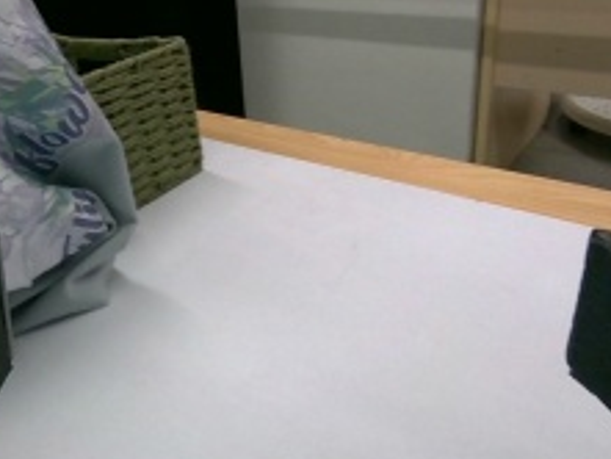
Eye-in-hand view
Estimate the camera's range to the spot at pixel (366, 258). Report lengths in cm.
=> Estimated at 40.6cm.
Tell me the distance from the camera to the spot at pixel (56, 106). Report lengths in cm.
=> The spot at pixel (56, 106) sits about 30.7cm away.
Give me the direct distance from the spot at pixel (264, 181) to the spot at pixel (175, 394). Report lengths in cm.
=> It's about 23.9cm.
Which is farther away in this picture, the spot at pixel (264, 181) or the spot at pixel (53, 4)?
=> The spot at pixel (53, 4).
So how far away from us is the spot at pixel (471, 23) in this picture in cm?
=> It's roughly 146.9cm from the lens.
